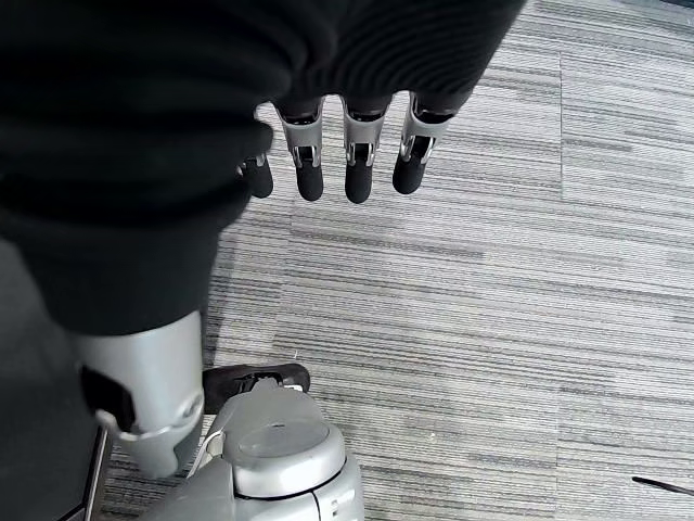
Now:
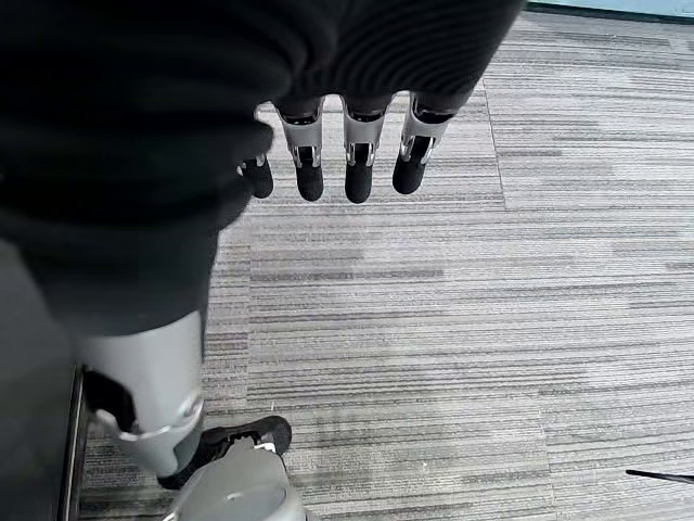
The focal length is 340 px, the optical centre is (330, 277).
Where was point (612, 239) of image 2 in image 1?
[668, 247]
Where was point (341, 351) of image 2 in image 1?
[367, 315]
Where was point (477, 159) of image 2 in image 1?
[540, 142]
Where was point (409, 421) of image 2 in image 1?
[424, 392]
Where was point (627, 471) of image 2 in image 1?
[634, 479]
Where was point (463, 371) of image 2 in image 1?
[486, 355]
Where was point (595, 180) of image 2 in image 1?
[663, 183]
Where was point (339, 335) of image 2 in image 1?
[368, 300]
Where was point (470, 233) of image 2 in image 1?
[518, 219]
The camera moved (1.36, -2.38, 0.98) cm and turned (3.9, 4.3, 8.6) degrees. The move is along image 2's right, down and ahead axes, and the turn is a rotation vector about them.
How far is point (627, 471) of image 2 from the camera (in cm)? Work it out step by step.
In image 1: (634, 479)
Lens distortion: small
Without the rotation = (634, 479) rotated by (-3.9, -4.3, -8.6) degrees = (628, 451)
Parallax in y = 451 - 471 = -20 px
Pixels from centre = 451 - 277 = 174 px
Depth = (focal length * move down - pixels from centre * move ahead) / parallax = (340 * (-2.38) - 174 * 0.98) / (-20) = (-809.2 - 170.52) / (-20) = -979.72 / (-20) = 49.0 cm
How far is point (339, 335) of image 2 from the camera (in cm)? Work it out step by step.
In image 1: (368, 300)
Lens distortion: small
Without the rotation = (368, 300) rotated by (-3.9, -4.3, -8.6) degrees = (347, 319)
Parallax in y = 319 - 335 = -16 px
Pixels from centre = 319 - 277 = 42 px
Depth = (focal length * move down - pixels from centre * move ahead) / parallax = (340 * (-2.38) - 42 * 0.98) / (-16) = (-809.2 - 41.16) / (-16) = -850.36 / (-16) = 53.1 cm
